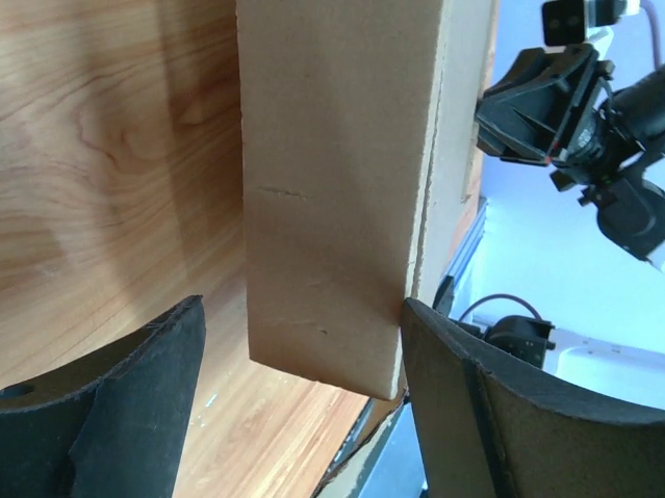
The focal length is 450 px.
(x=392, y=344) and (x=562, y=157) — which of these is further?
(x=562, y=157)

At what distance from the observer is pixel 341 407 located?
422mm

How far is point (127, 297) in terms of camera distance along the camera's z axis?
0.582 feet

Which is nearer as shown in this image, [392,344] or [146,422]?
[146,422]

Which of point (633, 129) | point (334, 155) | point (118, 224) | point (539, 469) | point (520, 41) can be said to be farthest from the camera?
point (520, 41)

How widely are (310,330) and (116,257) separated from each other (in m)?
0.080

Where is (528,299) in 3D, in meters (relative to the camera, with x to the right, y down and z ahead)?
(0.376, 0.099, 0.889)

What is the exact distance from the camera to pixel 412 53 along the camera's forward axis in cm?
11.9

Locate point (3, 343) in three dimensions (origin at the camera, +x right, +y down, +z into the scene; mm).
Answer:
(-107, 31, 138)

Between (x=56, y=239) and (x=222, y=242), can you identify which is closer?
(x=56, y=239)

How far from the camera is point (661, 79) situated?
1.339ft

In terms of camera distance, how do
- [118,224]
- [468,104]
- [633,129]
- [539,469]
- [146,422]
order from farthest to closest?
[633,129]
[468,104]
[118,224]
[146,422]
[539,469]

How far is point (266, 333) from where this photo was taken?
16.6cm

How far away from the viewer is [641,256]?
438 millimetres

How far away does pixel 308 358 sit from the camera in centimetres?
16.4

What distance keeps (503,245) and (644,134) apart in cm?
45.6

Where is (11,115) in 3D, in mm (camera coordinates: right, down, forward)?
(-94, -39, 126)

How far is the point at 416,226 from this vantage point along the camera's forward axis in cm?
13.8

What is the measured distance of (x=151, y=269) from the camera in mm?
185

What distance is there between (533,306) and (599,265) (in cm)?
15.1

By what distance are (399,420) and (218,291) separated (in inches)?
17.88

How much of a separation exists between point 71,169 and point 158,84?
48 mm
